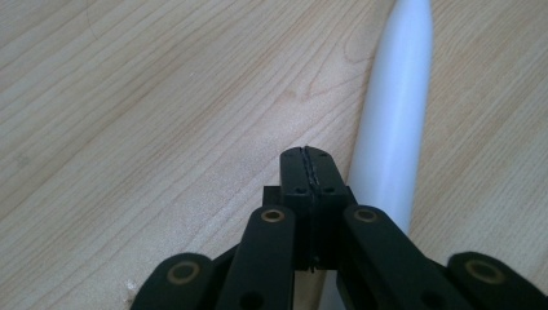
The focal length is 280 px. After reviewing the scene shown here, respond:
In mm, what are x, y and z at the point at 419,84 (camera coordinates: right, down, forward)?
(62, -30, 120)

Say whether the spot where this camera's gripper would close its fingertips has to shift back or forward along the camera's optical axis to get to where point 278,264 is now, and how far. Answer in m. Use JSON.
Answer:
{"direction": "back", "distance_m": 0.057}

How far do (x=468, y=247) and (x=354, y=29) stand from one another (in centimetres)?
11.6

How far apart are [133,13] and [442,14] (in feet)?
0.546

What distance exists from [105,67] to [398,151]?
14.5 cm

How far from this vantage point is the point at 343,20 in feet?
0.489

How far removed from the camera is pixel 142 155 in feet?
0.421

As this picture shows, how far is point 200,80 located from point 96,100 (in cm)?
5.2

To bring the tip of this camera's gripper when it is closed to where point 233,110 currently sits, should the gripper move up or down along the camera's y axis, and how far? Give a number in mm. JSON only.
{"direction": "up", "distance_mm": 29}

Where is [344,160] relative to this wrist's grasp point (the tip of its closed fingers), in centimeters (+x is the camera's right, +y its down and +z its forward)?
(2.2, -0.5, 1.4)

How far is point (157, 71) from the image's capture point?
0.141 m

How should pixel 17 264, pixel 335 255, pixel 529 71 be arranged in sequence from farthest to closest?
pixel 529 71
pixel 17 264
pixel 335 255

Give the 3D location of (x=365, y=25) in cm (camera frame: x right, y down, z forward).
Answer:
(4.8, -6.9, 14.8)

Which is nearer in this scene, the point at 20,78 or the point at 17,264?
the point at 17,264

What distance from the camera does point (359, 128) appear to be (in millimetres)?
126

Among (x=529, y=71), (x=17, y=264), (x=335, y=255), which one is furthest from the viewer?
(x=529, y=71)

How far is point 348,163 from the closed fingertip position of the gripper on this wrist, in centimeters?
2.8

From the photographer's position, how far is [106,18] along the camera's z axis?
149 millimetres

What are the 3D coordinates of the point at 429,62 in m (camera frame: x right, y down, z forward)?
(0.071, -0.042, 0.127)

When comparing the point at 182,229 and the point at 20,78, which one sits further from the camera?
the point at 20,78

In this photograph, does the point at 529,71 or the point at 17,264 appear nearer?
the point at 17,264

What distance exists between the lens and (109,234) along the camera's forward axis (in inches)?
4.68

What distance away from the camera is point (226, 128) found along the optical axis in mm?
132

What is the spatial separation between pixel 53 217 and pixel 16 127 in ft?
0.164

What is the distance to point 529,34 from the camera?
0.145m

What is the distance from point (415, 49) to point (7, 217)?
193 millimetres

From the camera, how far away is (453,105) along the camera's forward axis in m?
0.134
